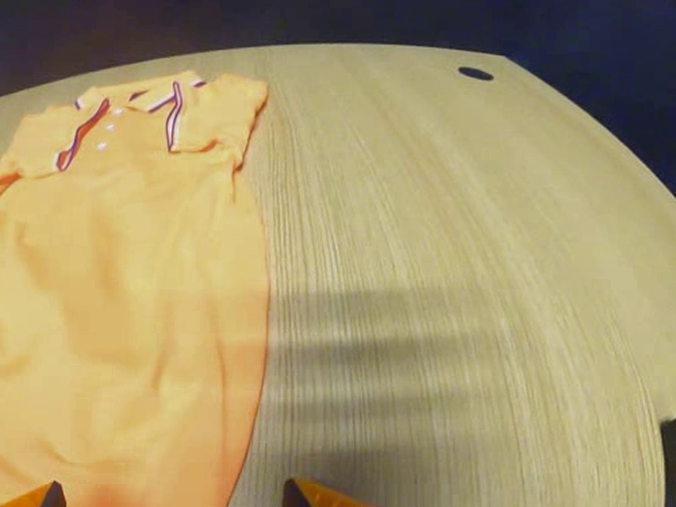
Please tell me the depth of the spot at pixel 310,469 as seen from the camera. Answer: about 17.7 cm
What's the camera depth reading for the spot at pixel 480,385? Answer: about 21.9 cm
Which lies at the greater depth: the spot at pixel 15,333 or the spot at pixel 354,199? Answer: the spot at pixel 354,199
What distance separates the spot at pixel 503,126 from the camera? Answer: about 45.1 cm
The spot at pixel 149,495 and the spot at pixel 35,373: which of them is farther from the lens? Answer: the spot at pixel 35,373
